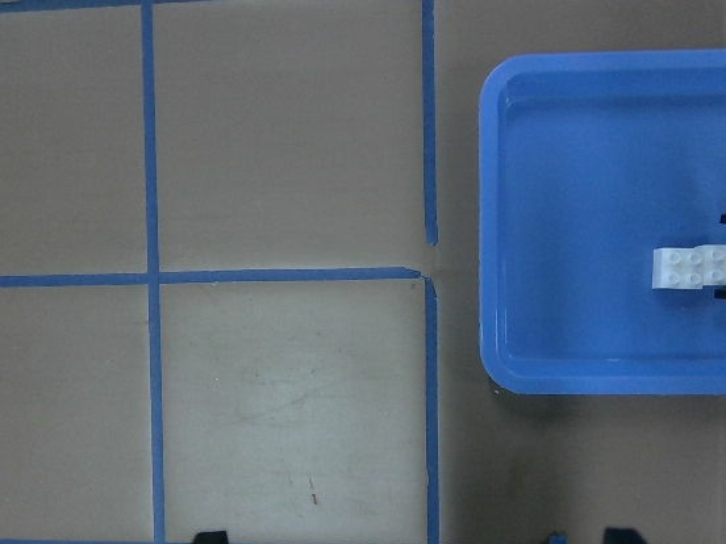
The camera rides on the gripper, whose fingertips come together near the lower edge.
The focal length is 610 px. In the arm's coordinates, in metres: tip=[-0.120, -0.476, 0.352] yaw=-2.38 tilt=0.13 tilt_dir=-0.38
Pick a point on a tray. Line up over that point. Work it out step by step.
Tray: at (618, 154)
Where the gripper would land: (414, 387)
Offset right in the image ≈ 0.172 m
Offset up in the image ≈ 0.191 m
Image right, in the arm's axes = (cos(yaw), sin(yaw)) = (cos(-2.38), sin(-2.38)) = (-0.724, -0.690)
Image up, in the arm's axes = (-sin(yaw), cos(yaw)) = (0.690, -0.724)
Move = offset right * image right + offset up * image up = 0.172 * (-0.724, -0.690) + 0.191 * (0.690, -0.724) = (0.007, -0.257) m
New position = tip + move = (-0.120, -0.476) + (0.007, -0.257) = (-0.113, -0.733) m
Distance to move = sqrt(0.007^2 + (-0.257)^2) = 0.257 m
Lined up before the move (within 0.02 m)? 0.257 >= 0.02, so no
